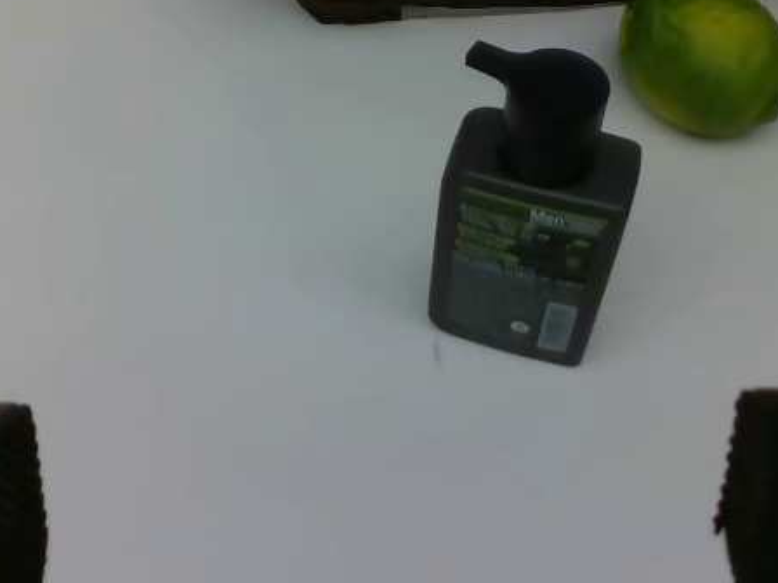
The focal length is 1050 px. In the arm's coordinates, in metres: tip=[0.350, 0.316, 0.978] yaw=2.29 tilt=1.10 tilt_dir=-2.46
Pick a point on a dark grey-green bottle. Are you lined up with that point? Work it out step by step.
Dark grey-green bottle: pixel (539, 188)
Where the gripper would land, going straight down: below the picture
Offset right in the picture ≈ 0.071 m
Offset up in the picture ≈ 0.161 m
Picture right, in the arm's axes = (cos(yaw), sin(yaw)) = (cos(2.29), sin(2.29)) = (-0.659, 0.752)
Picture up, in the arm's axes = (-sin(yaw), cos(yaw)) = (-0.752, -0.659)
Move = offset right × picture right + offset up × picture up = 0.071 × (-0.659, 0.752) + 0.161 × (-0.752, -0.659) = (-0.168, -0.053) m
Target = tip + move = (0.350, 0.316) + (-0.168, -0.053) = (0.182, 0.263) m
Distance to move = √((-0.168)² + (-0.053)²) = 0.176 m
Lined up (within 0.02 m)? 0.176 ≥ 0.02, so no
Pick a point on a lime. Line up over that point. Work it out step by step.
Lime: pixel (709, 58)
Where the gripper would land, going straight down: below the picture
Offset right in the picture ≈ 0.168 m
Offset up in the picture ≈ 0.275 m
Picture right, in the arm's axes = (cos(yaw), sin(yaw)) = (cos(2.29), sin(2.29)) = (-0.659, 0.752)
Picture up, in the arm's axes = (-sin(yaw), cos(yaw)) = (-0.752, -0.659)
Move = offset right × picture right + offset up × picture up = 0.168 × (-0.659, 0.752) + 0.275 × (-0.752, -0.659) = (-0.318, -0.055) m
Target = tip + move = (0.350, 0.316) + (-0.318, -0.055) = (0.032, 0.261) m
Distance to move = √((-0.318)² + (-0.055)²) = 0.323 m
Already lined up (within 0.02 m)? 0.323 ≥ 0.02, so no
